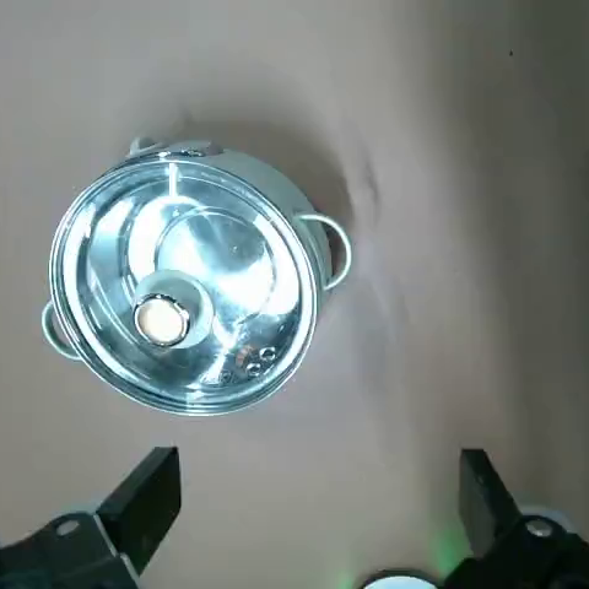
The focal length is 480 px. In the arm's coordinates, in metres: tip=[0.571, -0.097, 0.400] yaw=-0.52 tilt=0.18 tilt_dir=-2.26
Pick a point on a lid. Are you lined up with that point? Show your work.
Lid: pixel (183, 287)
Going straight down, the gripper lands at: (357, 240)
Gap right in the image ~ -0.142 m
Gap up in the image ~ -0.012 m
Image right, in the arm's axes = (cos(yaw), sin(yaw)) = (cos(-0.52), sin(-0.52)) = (0.868, -0.497)
Image up, in the arm's axes = (-sin(yaw), cos(yaw)) = (0.497, 0.868)
Move = gap right * image right + gap up * image up = -0.142 * (0.868, -0.497) + (-0.012) * (0.497, 0.868) = (-0.129, 0.060) m
New position = tip + move = (0.571, -0.097) + (-0.129, 0.060) = (0.442, -0.037) m
Length of the move = sqrt((-0.129)**2 + 0.060**2) = 0.142 m
Lined up (within 0.02 m)? 0.142 >= 0.02, so no
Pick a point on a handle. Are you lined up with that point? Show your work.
Handle: pixel (306, 217)
Going straight down, the gripper lands at: (357, 240)
Gap right in the image ~ -0.046 m
Gap up in the image ~ 0.036 m
Image right, in the arm's axes = (cos(yaw), sin(yaw)) = (cos(-0.52), sin(-0.52)) = (0.868, -0.497)
Image up, in the arm's axes = (-sin(yaw), cos(yaw)) = (0.497, 0.868)
Move = gap right * image right + gap up * image up = -0.046 * (0.868, -0.497) + 0.036 * (0.497, 0.868) = (-0.022, 0.054) m
New position = tip + move = (0.571, -0.097) + (-0.022, 0.054) = (0.549, -0.043) m
Length of the move = sqrt((-0.022)**2 + 0.054**2) = 0.058 m
Lined up (within 0.02 m)? 0.058 >= 0.02, so no
